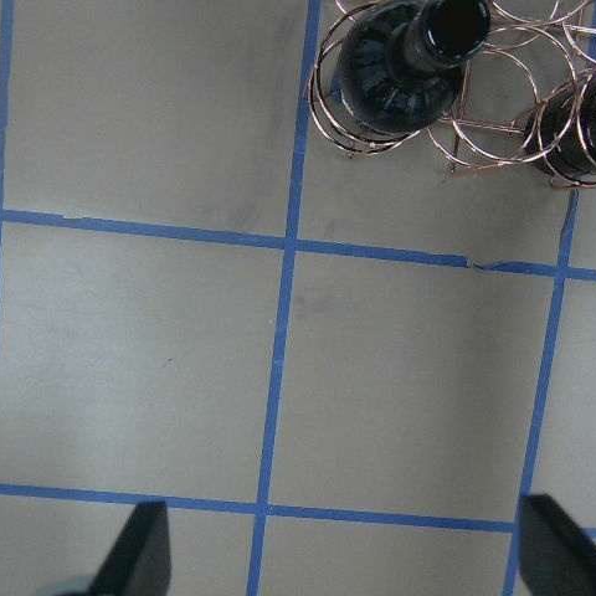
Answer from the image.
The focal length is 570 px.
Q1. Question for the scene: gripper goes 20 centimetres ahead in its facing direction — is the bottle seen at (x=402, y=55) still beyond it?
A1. no

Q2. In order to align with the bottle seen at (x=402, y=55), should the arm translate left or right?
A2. right

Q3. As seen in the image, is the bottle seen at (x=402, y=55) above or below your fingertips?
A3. above

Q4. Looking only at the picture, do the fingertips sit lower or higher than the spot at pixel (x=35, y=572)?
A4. higher

